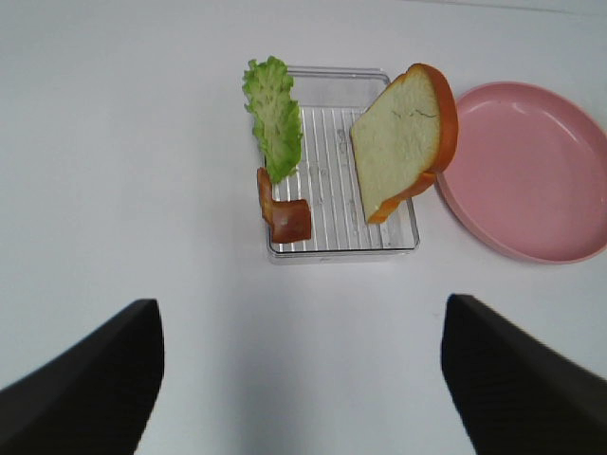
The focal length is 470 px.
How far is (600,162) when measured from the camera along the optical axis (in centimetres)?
51.6

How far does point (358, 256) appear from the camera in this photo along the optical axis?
0.444m

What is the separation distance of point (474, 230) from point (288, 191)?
18.7 centimetres

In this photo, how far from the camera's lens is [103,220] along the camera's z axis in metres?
0.417

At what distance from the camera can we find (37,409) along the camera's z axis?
0.232 feet

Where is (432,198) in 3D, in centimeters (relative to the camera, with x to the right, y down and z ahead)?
(13.5, -0.8, 48.6)

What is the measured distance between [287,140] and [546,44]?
381 millimetres

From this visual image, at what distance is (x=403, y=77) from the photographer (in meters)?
0.403

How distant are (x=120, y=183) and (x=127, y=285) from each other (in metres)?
0.097

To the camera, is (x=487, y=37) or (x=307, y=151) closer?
(x=307, y=151)

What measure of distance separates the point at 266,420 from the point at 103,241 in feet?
0.671

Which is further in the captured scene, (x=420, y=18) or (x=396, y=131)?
(x=420, y=18)

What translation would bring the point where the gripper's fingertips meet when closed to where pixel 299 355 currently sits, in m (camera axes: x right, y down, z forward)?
(-0.002, 0.096, 0.281)

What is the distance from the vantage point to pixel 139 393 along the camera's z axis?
0.104 meters

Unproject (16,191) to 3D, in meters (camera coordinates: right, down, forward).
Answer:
(-0.250, -0.014, 0.414)

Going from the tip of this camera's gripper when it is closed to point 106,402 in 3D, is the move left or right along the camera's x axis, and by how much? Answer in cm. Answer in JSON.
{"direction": "left", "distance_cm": 3.6}

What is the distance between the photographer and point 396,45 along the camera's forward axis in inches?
22.02

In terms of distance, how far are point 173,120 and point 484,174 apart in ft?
1.077

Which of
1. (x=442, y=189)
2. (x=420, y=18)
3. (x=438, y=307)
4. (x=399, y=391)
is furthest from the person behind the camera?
(x=420, y=18)

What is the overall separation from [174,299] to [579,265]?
403 mm

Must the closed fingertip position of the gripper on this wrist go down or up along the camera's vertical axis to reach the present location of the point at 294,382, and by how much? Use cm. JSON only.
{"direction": "down", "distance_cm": 11.5}

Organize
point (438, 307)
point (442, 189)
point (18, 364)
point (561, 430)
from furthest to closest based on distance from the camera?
point (442, 189) > point (438, 307) > point (18, 364) > point (561, 430)

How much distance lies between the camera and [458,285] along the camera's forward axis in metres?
0.453

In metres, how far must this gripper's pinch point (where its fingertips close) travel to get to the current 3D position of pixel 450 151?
0.273

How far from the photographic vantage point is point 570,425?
0.069 metres

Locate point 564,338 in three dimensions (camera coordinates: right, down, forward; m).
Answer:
(0.251, 0.126, 0.451)

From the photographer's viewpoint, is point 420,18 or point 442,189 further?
point 420,18
